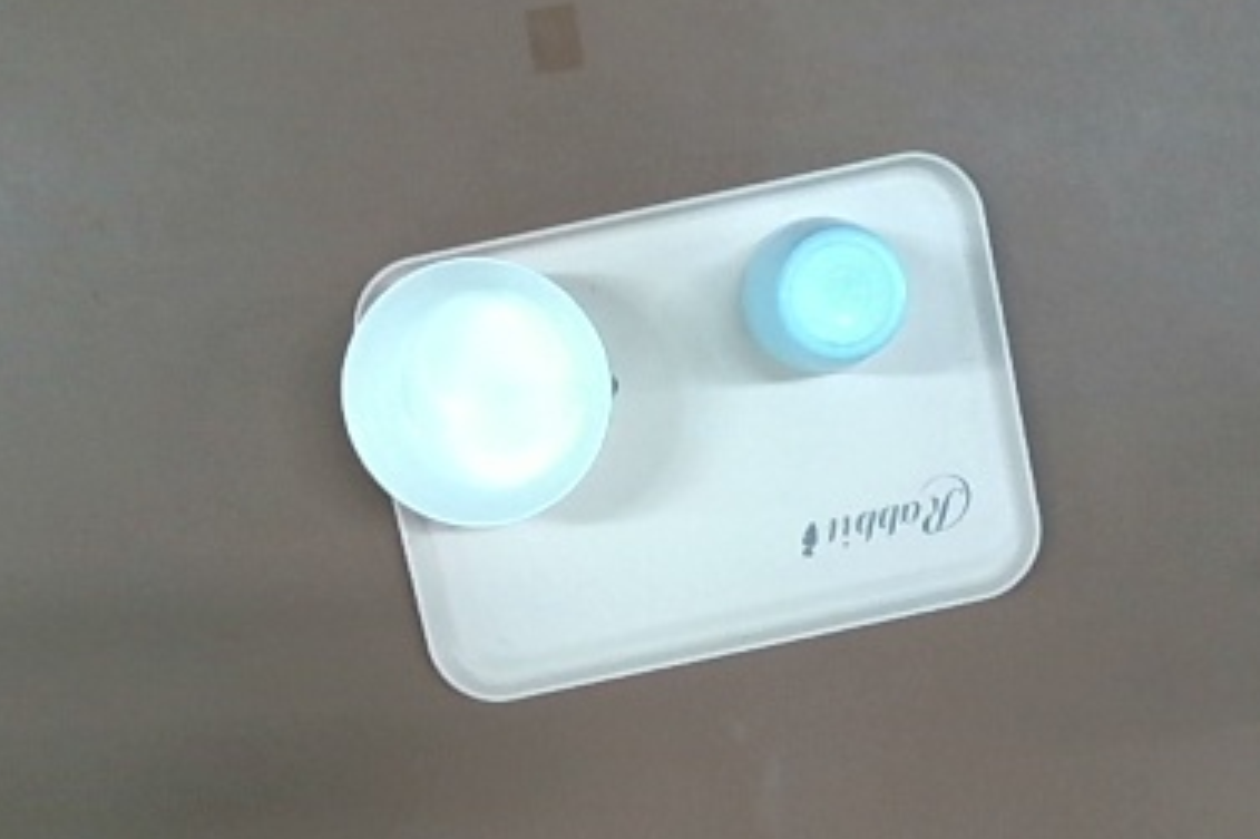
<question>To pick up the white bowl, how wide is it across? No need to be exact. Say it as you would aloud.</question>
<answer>five inches</answer>
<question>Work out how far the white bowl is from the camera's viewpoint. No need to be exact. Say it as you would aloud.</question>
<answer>twenty-four inches</answer>
